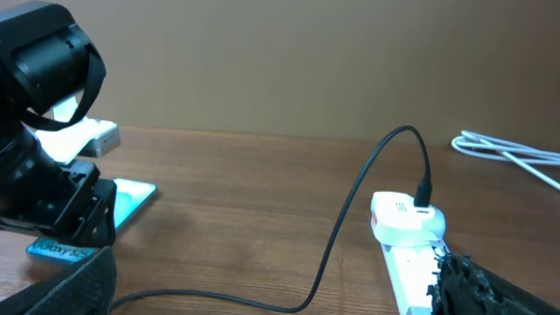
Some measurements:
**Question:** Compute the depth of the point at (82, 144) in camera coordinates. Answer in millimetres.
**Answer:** 309 mm

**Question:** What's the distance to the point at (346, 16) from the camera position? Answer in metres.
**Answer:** 0.532 m

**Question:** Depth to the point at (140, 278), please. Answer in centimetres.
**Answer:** 32.0 cm

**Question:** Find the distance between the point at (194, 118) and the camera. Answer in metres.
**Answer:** 0.627 m

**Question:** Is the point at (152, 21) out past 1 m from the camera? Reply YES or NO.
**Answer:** NO

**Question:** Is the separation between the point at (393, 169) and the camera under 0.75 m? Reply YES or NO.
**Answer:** YES

